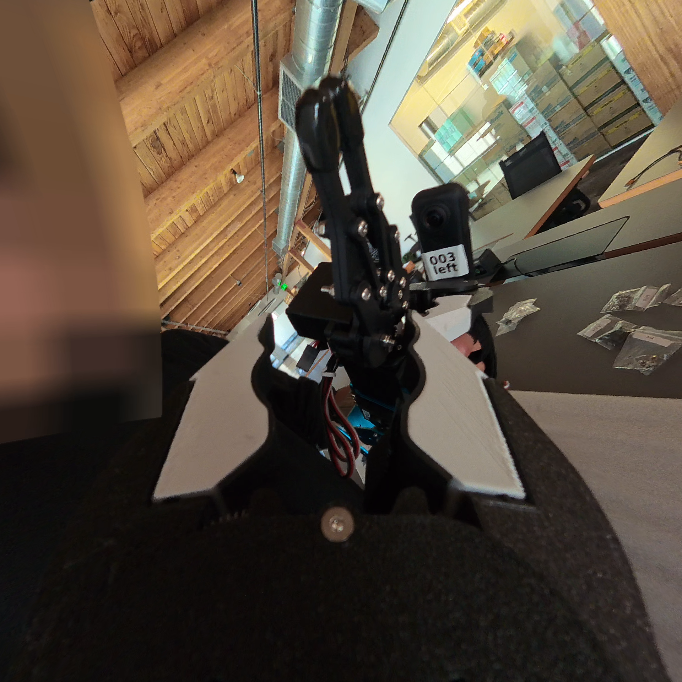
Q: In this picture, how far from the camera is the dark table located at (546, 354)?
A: About 0.413 metres from the camera.
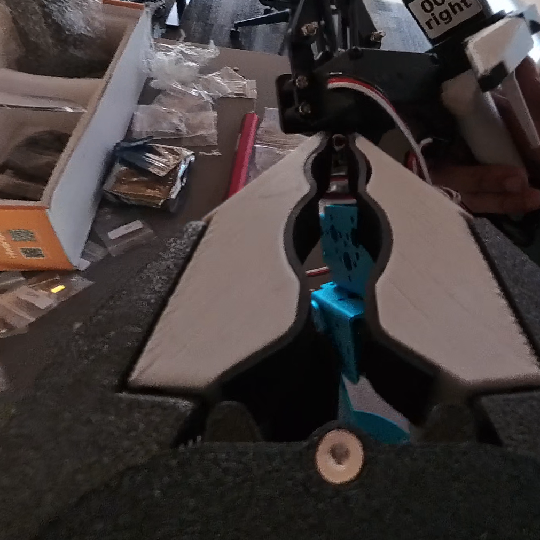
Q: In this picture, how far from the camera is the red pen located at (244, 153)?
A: About 0.493 metres from the camera.
